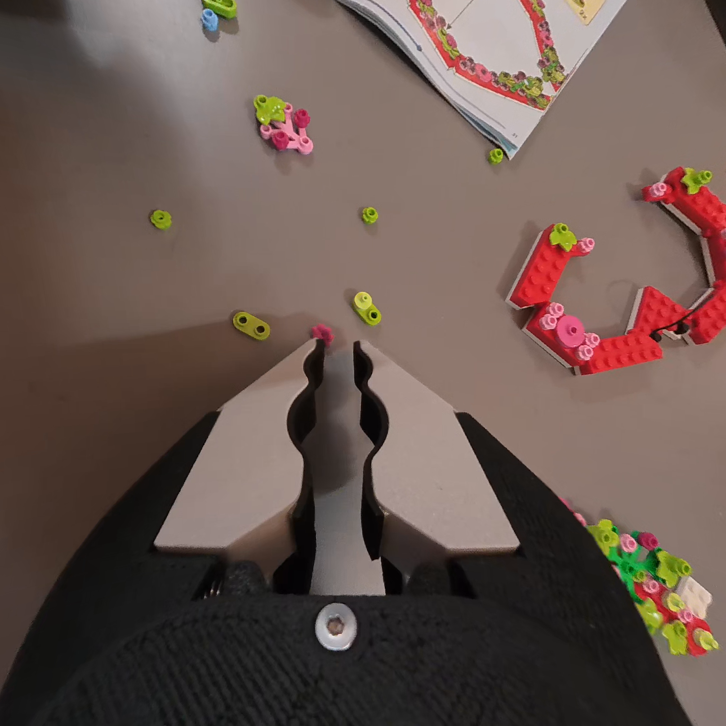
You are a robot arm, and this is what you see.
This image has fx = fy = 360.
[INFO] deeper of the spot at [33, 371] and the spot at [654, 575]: the spot at [654, 575]
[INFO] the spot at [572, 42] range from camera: 23.8 centimetres
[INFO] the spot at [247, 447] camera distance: 8.3 centimetres
